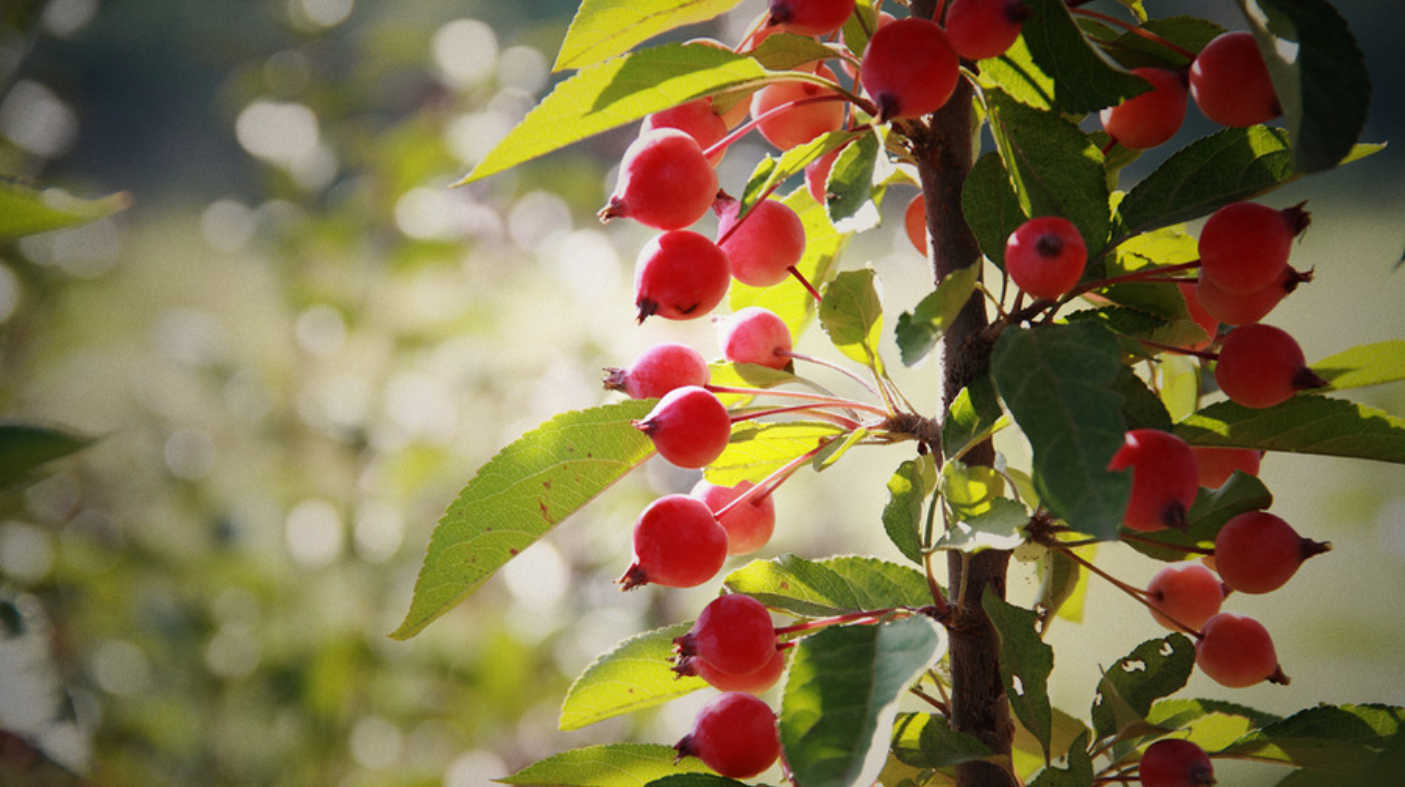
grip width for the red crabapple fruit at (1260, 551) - 1.3 centimeters
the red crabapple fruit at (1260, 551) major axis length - 1.8 centimeters
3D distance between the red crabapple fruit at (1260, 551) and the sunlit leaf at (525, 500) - 11.9 centimeters
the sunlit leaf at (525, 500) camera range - 21.6 centimeters
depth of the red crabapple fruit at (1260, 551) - 19.3 centimeters
